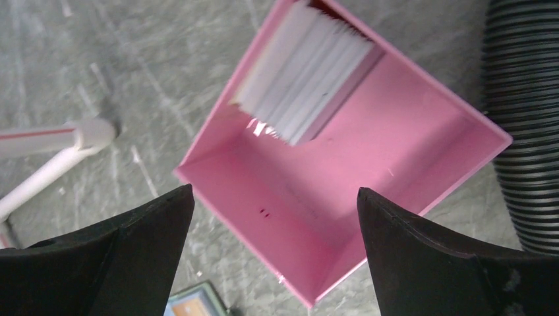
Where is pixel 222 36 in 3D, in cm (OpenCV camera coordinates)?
(-5.9, -11.4, 27.1)

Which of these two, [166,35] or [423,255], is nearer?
[423,255]

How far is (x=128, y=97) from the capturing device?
1.093ft

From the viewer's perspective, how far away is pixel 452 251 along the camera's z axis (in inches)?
2.62

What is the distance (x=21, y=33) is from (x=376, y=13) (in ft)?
1.51

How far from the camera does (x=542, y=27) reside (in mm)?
157

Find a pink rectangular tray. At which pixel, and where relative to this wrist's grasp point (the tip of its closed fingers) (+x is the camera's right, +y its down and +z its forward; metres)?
[409, 151], offset (0.105, -0.023, 0.079)

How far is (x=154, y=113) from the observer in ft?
1.06

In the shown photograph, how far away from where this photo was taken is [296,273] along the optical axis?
224 mm

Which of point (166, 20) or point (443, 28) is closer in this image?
point (443, 28)

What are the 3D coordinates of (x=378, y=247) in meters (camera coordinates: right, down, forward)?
(0.038, 0.037, 0.115)

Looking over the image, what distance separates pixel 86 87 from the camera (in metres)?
0.36

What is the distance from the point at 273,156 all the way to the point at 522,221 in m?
0.19

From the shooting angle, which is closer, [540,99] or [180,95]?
[540,99]

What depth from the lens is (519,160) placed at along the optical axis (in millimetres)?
173

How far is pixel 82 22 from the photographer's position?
336mm

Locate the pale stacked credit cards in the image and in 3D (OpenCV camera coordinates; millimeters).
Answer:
(306, 72), at (15, -55, 187)

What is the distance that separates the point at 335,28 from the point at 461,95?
109mm

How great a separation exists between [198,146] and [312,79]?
0.334 feet
